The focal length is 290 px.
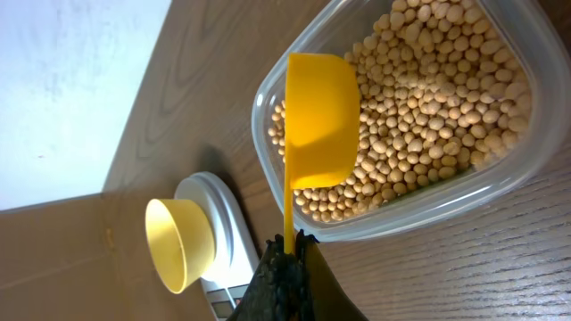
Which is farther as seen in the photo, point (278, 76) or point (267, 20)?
point (267, 20)

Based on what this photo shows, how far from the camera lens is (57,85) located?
0.51 metres

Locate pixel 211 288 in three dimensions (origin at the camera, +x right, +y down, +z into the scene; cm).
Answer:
(-10.4, 18.7, 41.7)

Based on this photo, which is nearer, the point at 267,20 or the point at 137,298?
the point at 267,20

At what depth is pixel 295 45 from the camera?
0.558ft

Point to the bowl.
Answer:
(179, 241)

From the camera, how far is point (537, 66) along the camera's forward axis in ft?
0.32

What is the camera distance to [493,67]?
131 mm

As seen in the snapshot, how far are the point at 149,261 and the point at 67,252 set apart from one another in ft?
1.42

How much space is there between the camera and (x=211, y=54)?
378 mm

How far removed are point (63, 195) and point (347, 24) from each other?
3.626 ft

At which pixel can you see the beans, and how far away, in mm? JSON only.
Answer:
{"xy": [428, 89], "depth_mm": 156}

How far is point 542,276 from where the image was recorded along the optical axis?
0.524ft

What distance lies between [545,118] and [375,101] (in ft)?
0.28

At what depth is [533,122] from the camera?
0.335 ft

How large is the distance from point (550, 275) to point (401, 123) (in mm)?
115

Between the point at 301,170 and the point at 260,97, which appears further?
the point at 260,97

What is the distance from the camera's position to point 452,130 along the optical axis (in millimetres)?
148

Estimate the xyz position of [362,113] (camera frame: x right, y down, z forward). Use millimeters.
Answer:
(49, -28, 178)

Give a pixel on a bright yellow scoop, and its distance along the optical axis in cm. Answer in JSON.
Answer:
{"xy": [320, 120], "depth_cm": 10.7}
